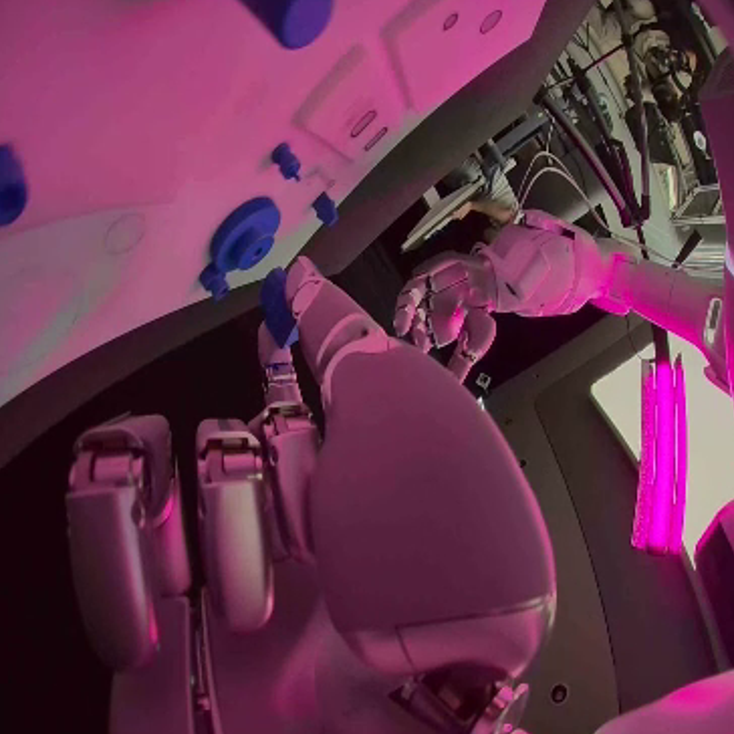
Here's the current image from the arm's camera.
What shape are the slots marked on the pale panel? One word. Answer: Oval
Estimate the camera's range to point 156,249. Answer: ~123 mm
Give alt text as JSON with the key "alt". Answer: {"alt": "A robot hand pinches a small blue part beside a pale panel holding other blue parts, with a second robot hand nearby."}
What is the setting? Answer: It looks like a cluttered workshop or lab with cables and equipment, lit by pink light.
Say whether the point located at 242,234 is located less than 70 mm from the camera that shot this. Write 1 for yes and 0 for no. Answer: 0
